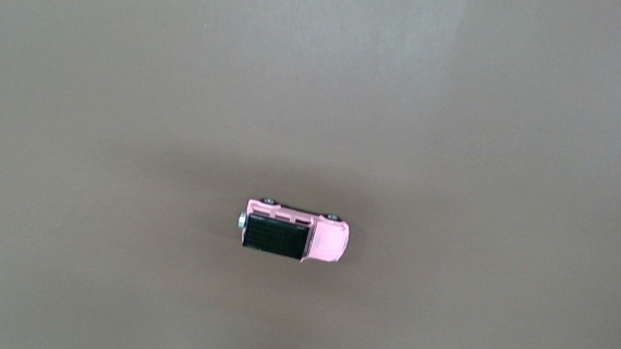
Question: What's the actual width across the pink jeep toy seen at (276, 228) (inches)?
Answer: It's about 2.3 in across.

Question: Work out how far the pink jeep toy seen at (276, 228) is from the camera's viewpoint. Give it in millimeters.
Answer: 478 mm.

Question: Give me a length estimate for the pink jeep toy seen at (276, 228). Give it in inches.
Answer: It measures roughly 5.1 in.

